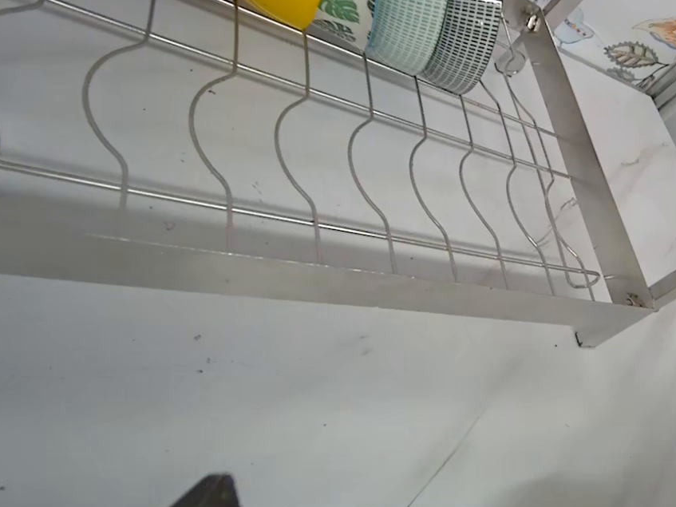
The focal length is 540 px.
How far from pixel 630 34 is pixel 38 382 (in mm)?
706

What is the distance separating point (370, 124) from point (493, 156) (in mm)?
110

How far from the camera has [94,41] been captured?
0.30 metres

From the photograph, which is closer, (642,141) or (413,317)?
(413,317)

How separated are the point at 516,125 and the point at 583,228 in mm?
104

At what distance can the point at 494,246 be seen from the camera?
36.4cm

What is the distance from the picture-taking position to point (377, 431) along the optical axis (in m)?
0.27

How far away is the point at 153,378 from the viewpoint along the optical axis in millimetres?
247

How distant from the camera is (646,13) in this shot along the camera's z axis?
1.981 ft

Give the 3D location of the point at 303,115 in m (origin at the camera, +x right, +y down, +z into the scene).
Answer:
(-0.017, -0.079, 0.342)

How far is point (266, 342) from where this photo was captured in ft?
0.89

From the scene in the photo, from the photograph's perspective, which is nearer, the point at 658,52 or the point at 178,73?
the point at 178,73

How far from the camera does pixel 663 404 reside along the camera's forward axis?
37.2 centimetres

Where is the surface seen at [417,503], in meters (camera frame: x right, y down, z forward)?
(0.040, 0.111, 0.265)

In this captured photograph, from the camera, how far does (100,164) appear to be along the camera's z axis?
279 mm

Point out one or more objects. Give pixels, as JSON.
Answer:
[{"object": "dish rack", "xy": [319, 269]}]

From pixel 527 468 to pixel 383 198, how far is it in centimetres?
17.2

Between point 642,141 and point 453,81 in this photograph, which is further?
point 642,141
